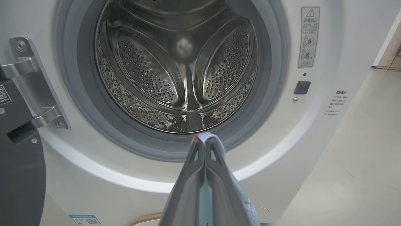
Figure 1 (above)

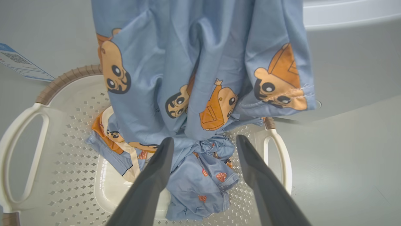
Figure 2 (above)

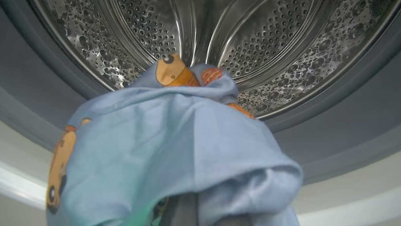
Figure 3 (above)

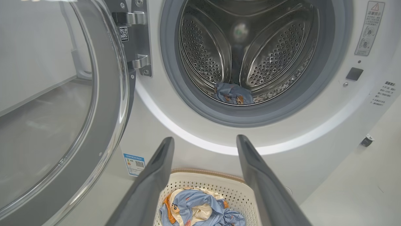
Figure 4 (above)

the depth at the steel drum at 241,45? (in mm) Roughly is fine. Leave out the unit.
588
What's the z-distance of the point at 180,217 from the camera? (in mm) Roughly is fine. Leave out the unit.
399
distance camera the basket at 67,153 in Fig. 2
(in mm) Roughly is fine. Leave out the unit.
209
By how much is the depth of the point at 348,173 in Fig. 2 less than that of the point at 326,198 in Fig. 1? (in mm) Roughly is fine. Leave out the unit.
203
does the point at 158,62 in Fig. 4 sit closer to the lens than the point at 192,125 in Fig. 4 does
Yes.
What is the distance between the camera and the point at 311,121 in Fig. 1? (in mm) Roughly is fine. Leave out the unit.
252
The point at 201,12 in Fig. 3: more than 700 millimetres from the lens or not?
No.
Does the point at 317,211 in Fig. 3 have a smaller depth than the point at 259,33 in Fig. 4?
Yes.
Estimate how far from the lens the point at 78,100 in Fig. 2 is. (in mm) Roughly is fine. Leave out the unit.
206
